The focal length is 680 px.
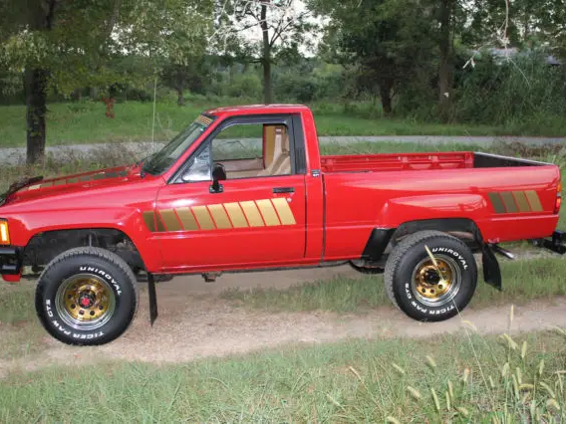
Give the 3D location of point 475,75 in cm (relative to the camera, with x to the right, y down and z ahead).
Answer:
(914, -649, 3239)

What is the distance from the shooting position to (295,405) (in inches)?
168

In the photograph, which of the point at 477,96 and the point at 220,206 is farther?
the point at 477,96

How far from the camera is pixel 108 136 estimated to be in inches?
907

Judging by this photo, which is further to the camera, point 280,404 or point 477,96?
point 477,96

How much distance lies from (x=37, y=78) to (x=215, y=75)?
26197 millimetres

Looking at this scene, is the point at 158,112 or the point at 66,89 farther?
the point at 158,112

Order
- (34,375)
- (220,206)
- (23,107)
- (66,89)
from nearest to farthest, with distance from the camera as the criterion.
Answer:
(34,375) < (220,206) < (66,89) < (23,107)

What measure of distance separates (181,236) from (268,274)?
232cm

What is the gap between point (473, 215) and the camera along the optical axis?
6.39 m

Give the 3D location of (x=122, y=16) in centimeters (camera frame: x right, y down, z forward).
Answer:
(-331, -403, 1395)

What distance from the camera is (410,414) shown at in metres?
4.08

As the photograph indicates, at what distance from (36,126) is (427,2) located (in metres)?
18.1

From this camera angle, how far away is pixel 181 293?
24.2 feet

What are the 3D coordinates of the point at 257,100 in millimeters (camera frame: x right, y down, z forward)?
(-1701, -7497, 45480)

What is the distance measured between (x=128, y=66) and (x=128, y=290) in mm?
10211

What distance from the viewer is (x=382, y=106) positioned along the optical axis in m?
38.2

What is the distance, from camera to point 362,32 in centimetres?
3340

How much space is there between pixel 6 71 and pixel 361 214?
33.2 ft

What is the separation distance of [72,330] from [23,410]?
61.6 inches

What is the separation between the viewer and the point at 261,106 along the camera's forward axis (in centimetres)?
647

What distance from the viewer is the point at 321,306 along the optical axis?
265 inches

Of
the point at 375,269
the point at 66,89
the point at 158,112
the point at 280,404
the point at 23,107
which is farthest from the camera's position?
the point at 23,107
